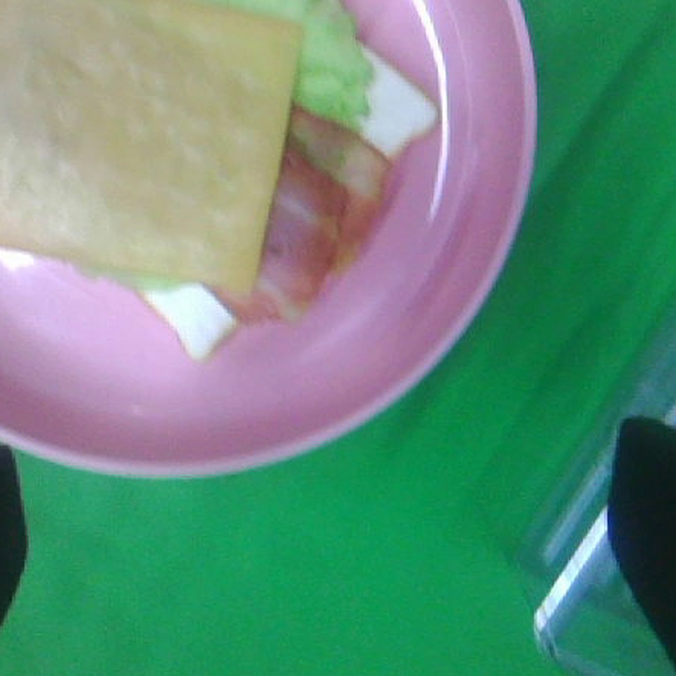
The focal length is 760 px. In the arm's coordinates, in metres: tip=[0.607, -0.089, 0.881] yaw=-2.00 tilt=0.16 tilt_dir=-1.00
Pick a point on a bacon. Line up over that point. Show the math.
Bacon: pixel (327, 200)
Spot straight below the gripper: (264, 311)
Gap right in the image ≈ 0.019 m
Gap up in the image ≈ 0.032 m
Image right, in the arm's axes = (cos(yaw), sin(yaw)) = (cos(-2.00), sin(-2.00)) = (-0.416, -0.909)
Image up, in the arm's axes = (-sin(yaw), cos(yaw)) = (0.909, -0.416)
Move = gap right × image right + gap up × image up = 0.019 × (-0.416, -0.909) + 0.032 × (0.909, -0.416) = (0.021, -0.031) m
Goal = tip + move = (0.607, -0.089) + (0.021, -0.031) = (0.628, -0.120) m
Distance to move = √(0.021² + (-0.031)²) = 0.037 m
Already lined up (within 0.02 m)? 0.037 ≥ 0.02, so no
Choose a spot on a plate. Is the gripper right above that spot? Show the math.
Plate: pixel (43, 354)
Spot straight below the gripper: (264, 311)
Gap right in the image ≈ -0.069 m
Gap up in the image ≈ -0.020 m
Image right, in the arm's axes = (cos(yaw), sin(yaw)) = (cos(-2.00), sin(-2.00)) = (-0.416, -0.909)
Image up, in the arm's axes = (-sin(yaw), cos(yaw)) = (0.909, -0.416)
Move = gap right × image right + gap up × image up = -0.069 × (-0.416, -0.909) + (-0.020) × (0.909, -0.416) = (0.011, 0.071) m
Goal = tip + move = (0.607, -0.089) + (0.011, 0.071) = (0.618, -0.018) m
Distance to move = √(0.011² + 0.071²) = 0.072 m
Lined up (within 0.02 m)? 0.072 ≥ 0.02, so no
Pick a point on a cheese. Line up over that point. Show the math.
Cheese: pixel (124, 116)
Spot straight below the gripper: (264, 311)
Gap right in the image ≈ -0.039 m
Gap up in the image ≈ 0.055 m
Image right, in the arm's axes = (cos(yaw), sin(yaw)) = (cos(-2.00), sin(-2.00)) = (-0.416, -0.909)
Image up, in the arm's axes = (-sin(yaw), cos(yaw)) = (0.909, -0.416)
Move = gap right × image right + gap up × image up = -0.039 × (-0.416, -0.909) + 0.055 × (0.909, -0.416) = (0.066, 0.013) m
Goal = tip + move = (0.607, -0.089) + (0.066, 0.013) = (0.673, -0.076) m
Distance to move = √(0.066² + 0.013²) = 0.067 m
Already lined up (within 0.02 m)? 0.067 ≥ 0.02, so no
